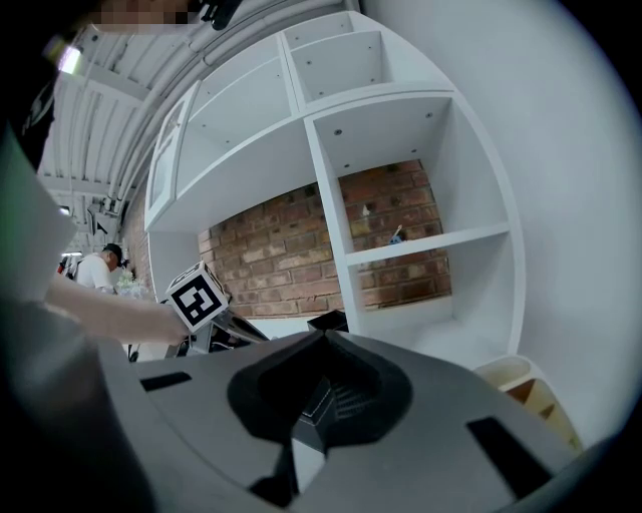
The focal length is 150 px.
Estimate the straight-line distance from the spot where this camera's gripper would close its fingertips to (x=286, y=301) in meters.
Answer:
0.492

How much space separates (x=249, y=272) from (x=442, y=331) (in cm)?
68.8

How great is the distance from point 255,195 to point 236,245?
0.948ft

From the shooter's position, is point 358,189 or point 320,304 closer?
point 358,189

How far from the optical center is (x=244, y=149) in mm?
241

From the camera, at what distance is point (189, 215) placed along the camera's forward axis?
41.8 centimetres

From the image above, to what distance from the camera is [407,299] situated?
44.0 cm

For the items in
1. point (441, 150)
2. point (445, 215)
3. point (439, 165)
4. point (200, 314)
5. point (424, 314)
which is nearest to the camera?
point (200, 314)

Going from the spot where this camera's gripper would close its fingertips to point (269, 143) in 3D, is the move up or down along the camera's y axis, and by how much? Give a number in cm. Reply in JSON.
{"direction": "up", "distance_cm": 27.4}

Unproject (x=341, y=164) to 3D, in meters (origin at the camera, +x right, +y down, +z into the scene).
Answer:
(0.046, -0.233, 0.345)

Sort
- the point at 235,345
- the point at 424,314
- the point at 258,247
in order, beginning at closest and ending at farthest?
the point at 235,345 < the point at 424,314 < the point at 258,247

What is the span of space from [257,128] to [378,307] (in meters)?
0.802

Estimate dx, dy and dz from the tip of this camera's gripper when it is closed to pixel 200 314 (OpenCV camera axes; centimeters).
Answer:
(-15.1, 2.0, 5.0)

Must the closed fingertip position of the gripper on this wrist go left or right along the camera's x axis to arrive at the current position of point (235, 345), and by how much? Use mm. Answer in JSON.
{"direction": "left", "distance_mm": 122}

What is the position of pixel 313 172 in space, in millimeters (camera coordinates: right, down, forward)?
(-28, -235, 389)

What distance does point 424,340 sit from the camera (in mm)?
275

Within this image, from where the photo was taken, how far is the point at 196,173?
37.0 centimetres

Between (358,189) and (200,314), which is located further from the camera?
(358,189)

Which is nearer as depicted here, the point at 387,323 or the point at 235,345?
the point at 235,345

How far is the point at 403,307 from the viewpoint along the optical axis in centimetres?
39.3

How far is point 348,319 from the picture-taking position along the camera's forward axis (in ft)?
0.647

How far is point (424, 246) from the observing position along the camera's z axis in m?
0.169

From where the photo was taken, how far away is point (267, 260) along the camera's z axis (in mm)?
578

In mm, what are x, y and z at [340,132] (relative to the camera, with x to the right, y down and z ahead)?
(32, -231, 234)

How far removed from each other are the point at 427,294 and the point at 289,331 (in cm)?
47.3

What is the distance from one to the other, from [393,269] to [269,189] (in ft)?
1.502

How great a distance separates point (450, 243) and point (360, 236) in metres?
0.325
